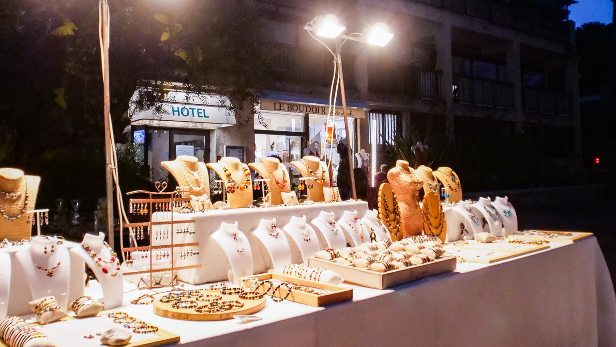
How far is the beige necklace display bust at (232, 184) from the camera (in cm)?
308.8
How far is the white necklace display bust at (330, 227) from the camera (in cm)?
283.8
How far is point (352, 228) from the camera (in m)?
2.977
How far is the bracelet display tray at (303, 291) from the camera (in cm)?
181.3
